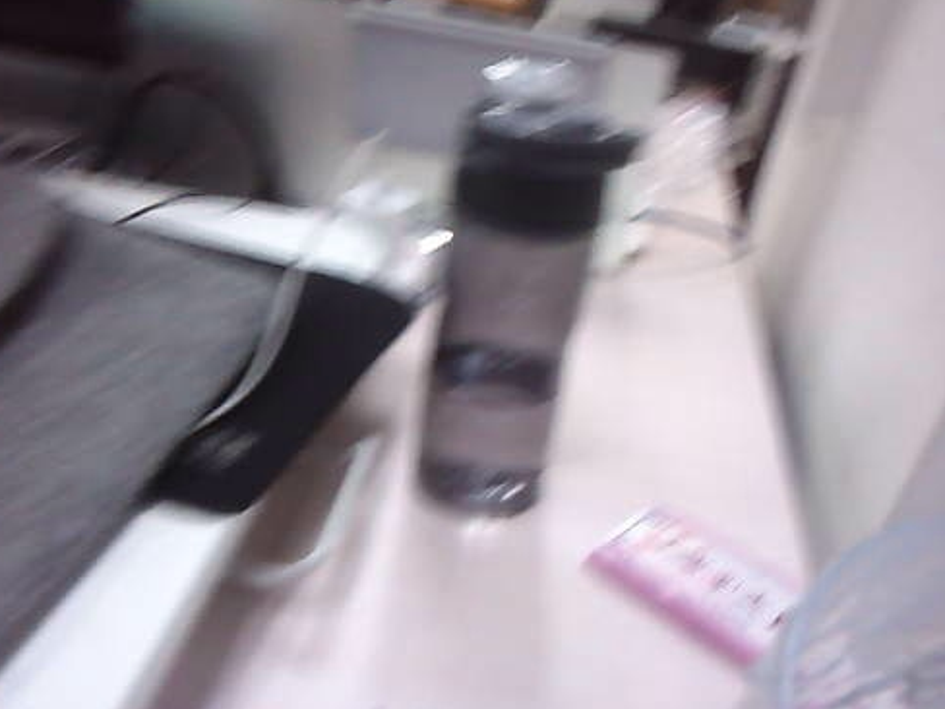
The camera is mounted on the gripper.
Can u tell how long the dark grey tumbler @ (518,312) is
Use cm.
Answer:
Estimated 21.8 centimetres.
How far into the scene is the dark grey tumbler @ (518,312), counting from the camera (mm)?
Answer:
Roughly 392 millimetres.
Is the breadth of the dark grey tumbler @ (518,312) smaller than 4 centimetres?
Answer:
No
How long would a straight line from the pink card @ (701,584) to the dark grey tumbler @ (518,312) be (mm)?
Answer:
roughly 154 millimetres
